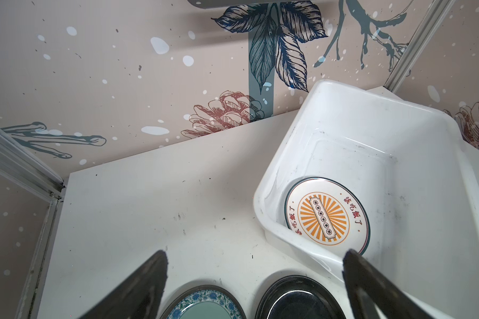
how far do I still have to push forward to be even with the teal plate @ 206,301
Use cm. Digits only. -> 10.7
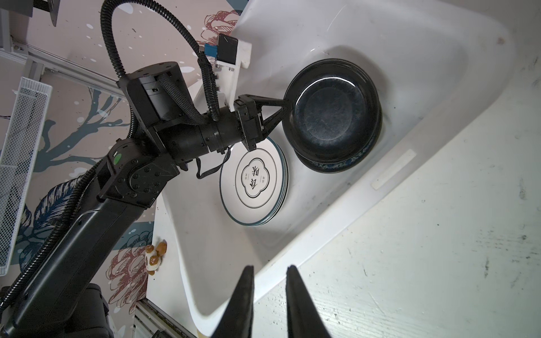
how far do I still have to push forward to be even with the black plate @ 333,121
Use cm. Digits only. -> 24.6
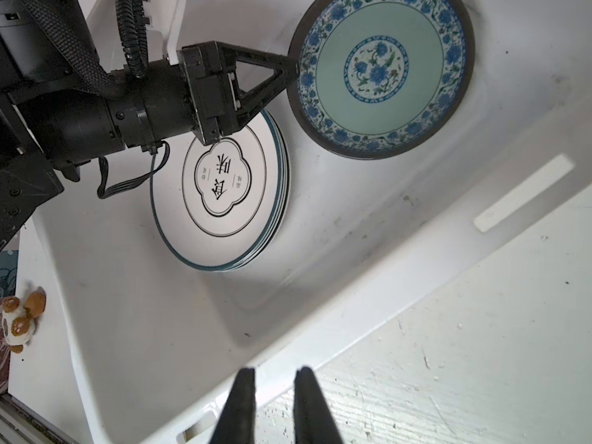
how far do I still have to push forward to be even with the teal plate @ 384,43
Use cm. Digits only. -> 25.8
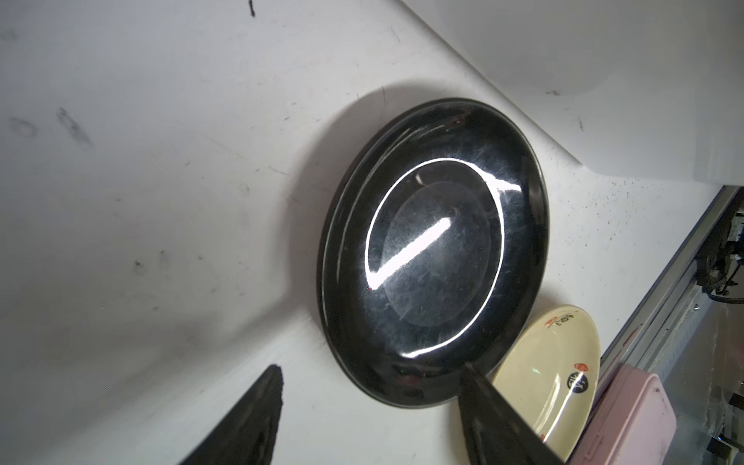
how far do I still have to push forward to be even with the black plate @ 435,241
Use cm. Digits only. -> 6.2
